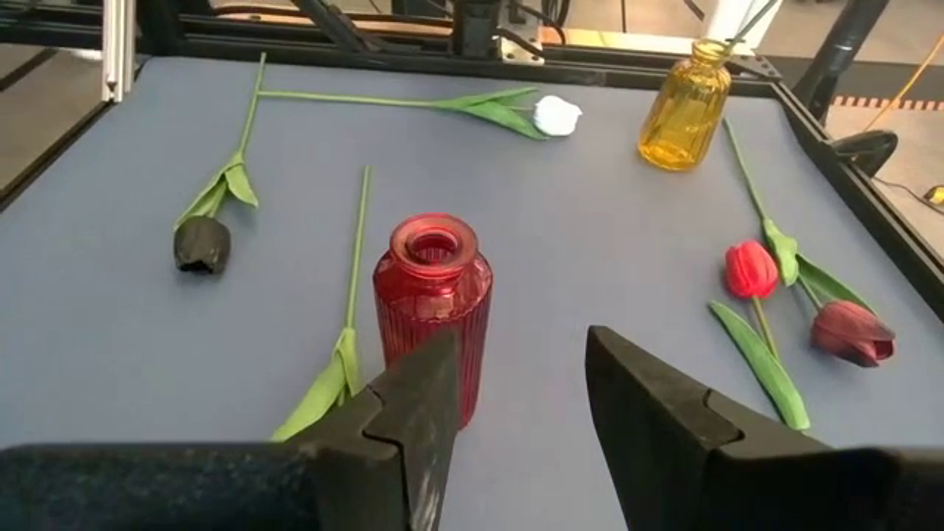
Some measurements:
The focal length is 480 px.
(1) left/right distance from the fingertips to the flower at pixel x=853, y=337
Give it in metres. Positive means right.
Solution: 0.232
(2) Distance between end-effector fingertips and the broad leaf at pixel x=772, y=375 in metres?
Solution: 0.270
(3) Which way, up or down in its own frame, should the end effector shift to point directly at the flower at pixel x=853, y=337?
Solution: down
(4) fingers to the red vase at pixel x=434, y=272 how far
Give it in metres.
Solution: 0.079
